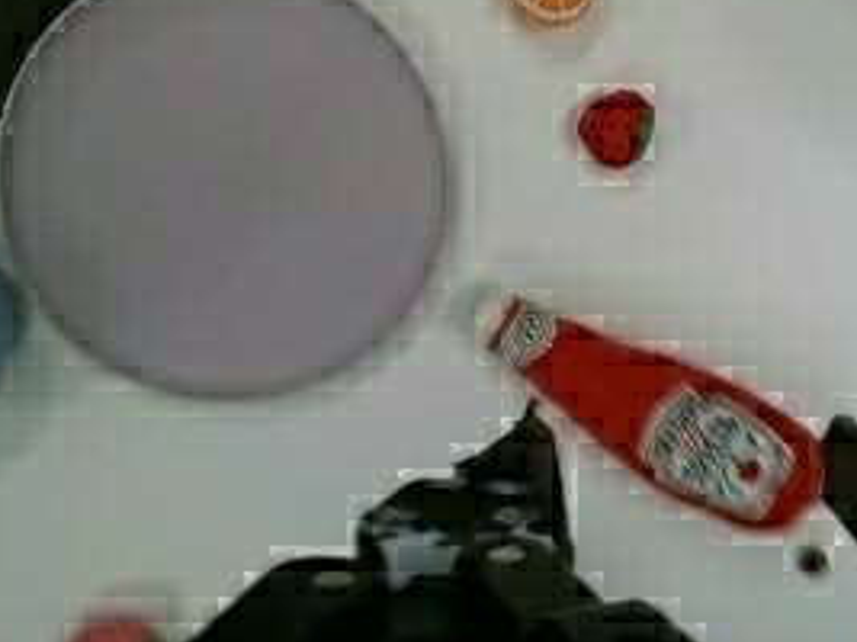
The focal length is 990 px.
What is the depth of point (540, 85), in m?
0.56
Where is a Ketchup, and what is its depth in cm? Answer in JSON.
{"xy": [720, 451], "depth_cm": 50.7}
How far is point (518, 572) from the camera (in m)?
0.11
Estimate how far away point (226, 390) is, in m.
0.55
